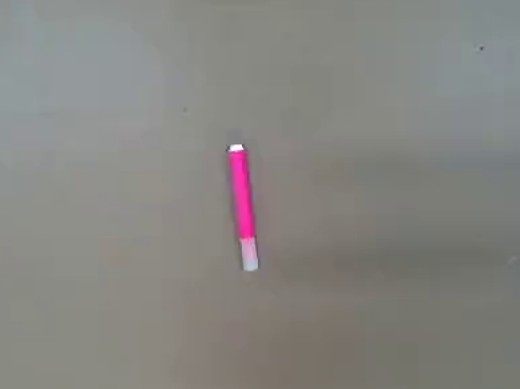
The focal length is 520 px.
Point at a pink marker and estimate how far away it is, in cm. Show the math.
Location: (242, 190)
Edges: (237, 144), (251, 270)
Apparent span = √((251 − 237)² + (270 − 144)²) = 127 px
True span ≈ 13.4 cm
Distance = focal length × true span / apparent span = 520 × 13.4 / 127 = 54.9 cm
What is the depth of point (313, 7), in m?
0.497
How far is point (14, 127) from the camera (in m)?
0.528
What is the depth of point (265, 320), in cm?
58.2
